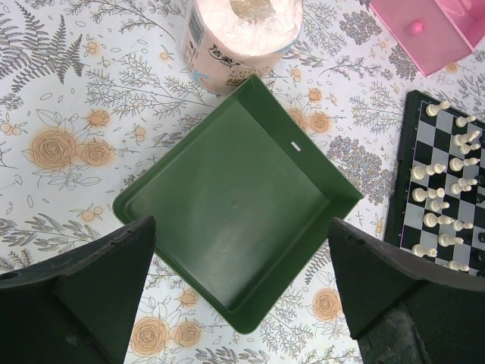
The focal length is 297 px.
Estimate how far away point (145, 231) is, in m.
0.133
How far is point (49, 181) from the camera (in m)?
0.301
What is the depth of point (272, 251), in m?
0.360
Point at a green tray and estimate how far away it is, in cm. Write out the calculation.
Location: (227, 174)
Edges: (176, 270), (316, 146)
Apparent size = √((316 - 176)² + (270 - 146)²) = 187 px
Physical size ≈ 20.5 cm
Depth = focal length × physical size / apparent size = 297 × 20.5 / 187 = 32.6 cm
